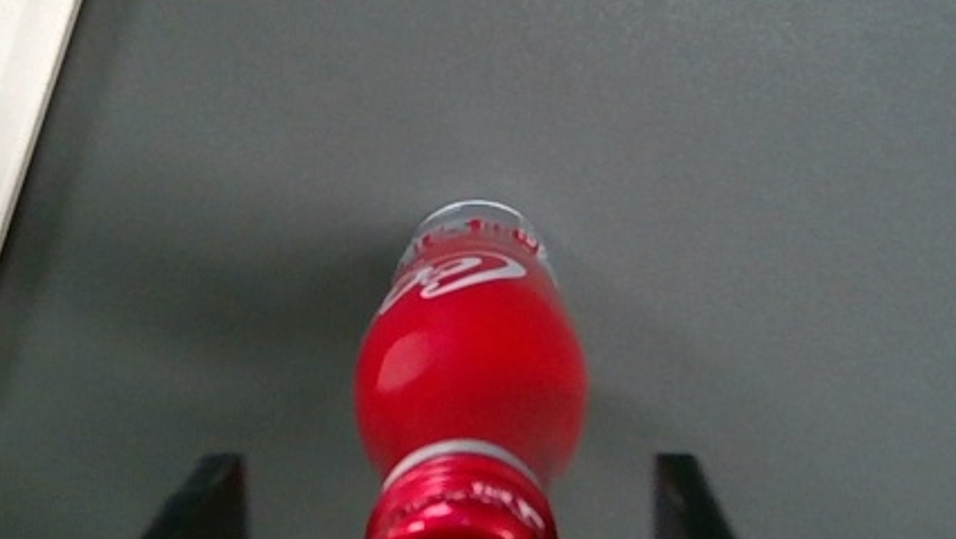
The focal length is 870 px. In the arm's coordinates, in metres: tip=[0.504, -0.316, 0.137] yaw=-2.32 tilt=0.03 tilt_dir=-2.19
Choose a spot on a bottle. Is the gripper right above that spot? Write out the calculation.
Bottle: pixel (467, 369)
Spot straight below the gripper: (438, 482)
Offset right in the image: about 0.006 m
Offset up in the image: about 0.023 m
Image right, in the arm's axes = (cos(yaw), sin(yaw)) = (cos(-2.32), sin(-2.32)) = (-0.681, -0.732)
Image up, in the arm's axes = (-sin(yaw), cos(yaw)) = (0.732, -0.681)
Move = offset right * image right + offset up * image up = 0.006 * (-0.681, -0.732) + 0.023 * (0.732, -0.681) = (0.013, -0.020) m
New position = tip + move = (0.504, -0.316) + (0.013, -0.020) = (0.517, -0.336) m
Distance to move = sqrt(0.013^2 + (-0.020)^2) = 0.024 m
Lined up (within 0.02 m)? 0.024 >= 0.02, so no
